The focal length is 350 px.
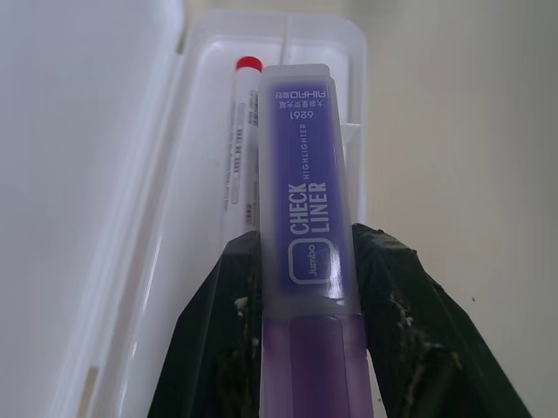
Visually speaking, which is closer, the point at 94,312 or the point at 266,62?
the point at 94,312

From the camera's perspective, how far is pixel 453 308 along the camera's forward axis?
63 mm

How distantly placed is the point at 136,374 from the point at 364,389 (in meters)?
0.096

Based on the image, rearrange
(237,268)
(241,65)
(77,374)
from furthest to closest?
1. (241,65)
2. (77,374)
3. (237,268)

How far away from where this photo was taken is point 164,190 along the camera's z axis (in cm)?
15.8

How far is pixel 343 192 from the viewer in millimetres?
90

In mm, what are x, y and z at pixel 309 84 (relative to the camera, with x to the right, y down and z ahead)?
(9, -37, 101)

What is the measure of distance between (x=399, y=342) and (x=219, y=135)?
131 millimetres

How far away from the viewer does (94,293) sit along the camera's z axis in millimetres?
141

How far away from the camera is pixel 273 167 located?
0.093m

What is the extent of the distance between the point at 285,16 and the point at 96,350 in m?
0.195

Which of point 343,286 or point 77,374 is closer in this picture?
point 343,286

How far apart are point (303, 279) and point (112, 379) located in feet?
0.333

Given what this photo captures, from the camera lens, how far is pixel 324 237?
0.085 metres

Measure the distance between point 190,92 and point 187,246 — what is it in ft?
0.265

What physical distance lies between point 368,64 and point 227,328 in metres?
0.170

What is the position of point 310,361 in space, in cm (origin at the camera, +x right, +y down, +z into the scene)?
(0.7, 3.5, 7.9)

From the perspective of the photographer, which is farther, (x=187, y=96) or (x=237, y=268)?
(x=187, y=96)

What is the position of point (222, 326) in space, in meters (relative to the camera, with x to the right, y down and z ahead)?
(-0.010, 0.021, 0.061)

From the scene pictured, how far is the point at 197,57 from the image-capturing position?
0.185 metres

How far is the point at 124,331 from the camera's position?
0.455 ft

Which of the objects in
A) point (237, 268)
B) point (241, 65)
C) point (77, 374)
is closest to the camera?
point (237, 268)

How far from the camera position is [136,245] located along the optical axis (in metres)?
0.149
